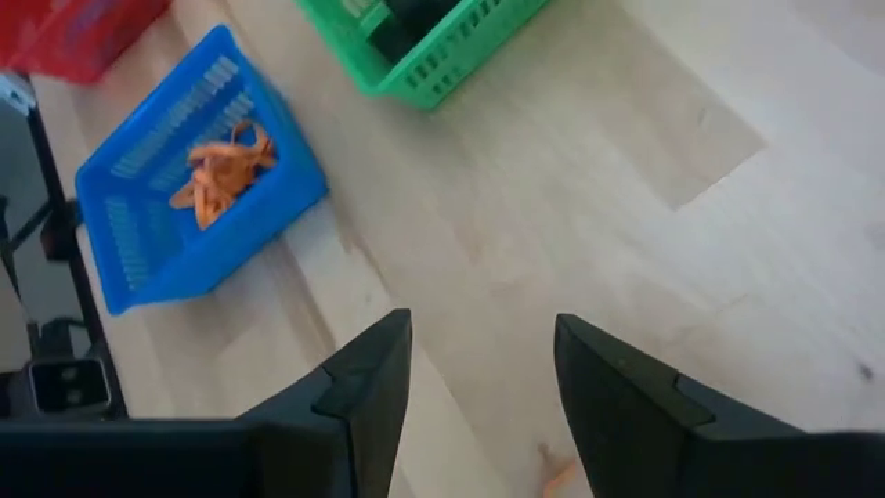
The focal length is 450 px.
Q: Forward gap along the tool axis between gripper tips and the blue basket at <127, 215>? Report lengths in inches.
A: 7.9 inches
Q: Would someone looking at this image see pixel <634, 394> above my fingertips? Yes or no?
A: no
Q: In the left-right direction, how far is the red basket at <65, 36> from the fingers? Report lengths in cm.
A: left: 31.6 centimetres
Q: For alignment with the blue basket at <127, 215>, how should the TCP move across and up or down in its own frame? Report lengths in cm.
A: left: 23.0 centimetres, down: 2.8 centimetres
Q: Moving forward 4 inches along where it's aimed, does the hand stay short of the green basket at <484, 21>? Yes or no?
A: yes
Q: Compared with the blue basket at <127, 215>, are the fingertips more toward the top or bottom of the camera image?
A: bottom
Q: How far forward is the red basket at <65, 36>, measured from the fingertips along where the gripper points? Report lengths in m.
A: 0.300 metres
